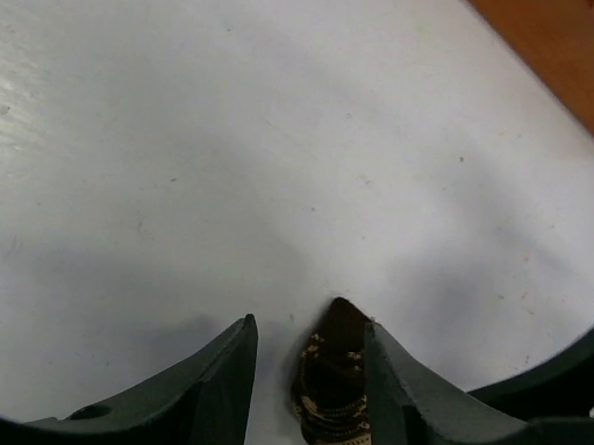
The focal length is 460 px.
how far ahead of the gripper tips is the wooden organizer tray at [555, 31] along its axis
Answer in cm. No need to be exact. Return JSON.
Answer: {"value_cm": 19}
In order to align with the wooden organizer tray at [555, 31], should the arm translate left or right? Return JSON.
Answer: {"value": "right"}
